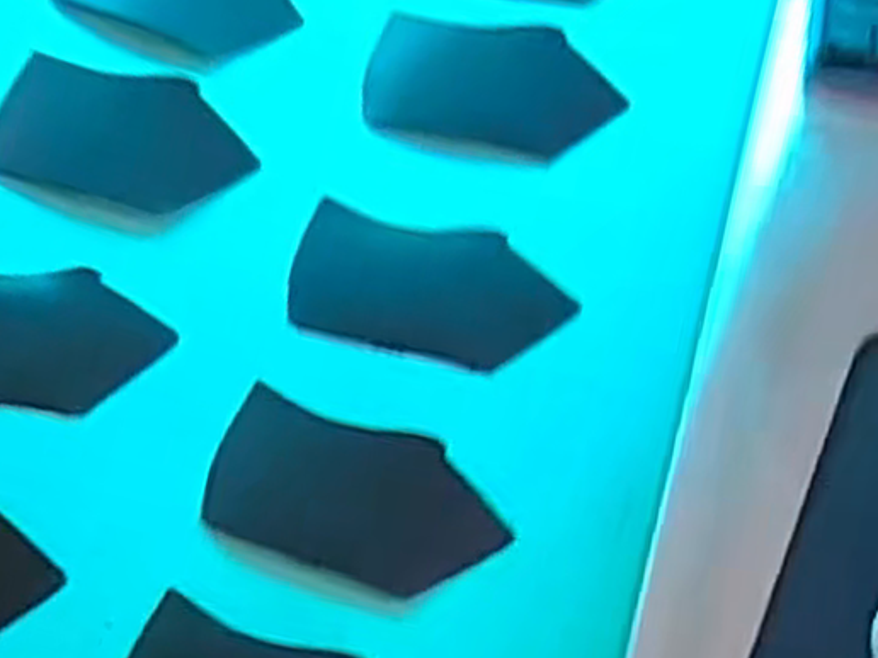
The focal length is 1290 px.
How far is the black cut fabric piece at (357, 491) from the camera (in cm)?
58.8
